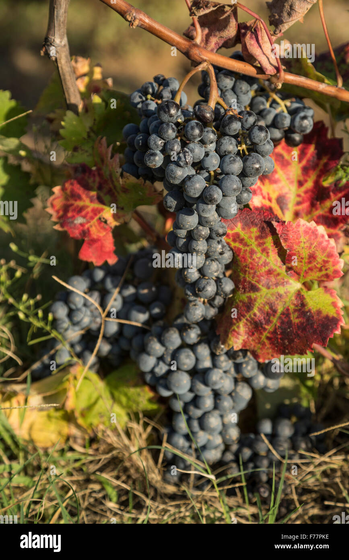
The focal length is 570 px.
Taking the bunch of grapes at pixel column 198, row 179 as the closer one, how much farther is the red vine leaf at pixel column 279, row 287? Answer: 0.061 metres
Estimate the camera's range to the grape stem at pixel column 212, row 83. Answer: 0.410 metres
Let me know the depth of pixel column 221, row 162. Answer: 0.402 metres
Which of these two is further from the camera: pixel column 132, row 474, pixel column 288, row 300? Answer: pixel column 132, row 474
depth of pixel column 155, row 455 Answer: 0.553 metres
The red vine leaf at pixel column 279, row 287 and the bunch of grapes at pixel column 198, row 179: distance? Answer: 0.119 metres
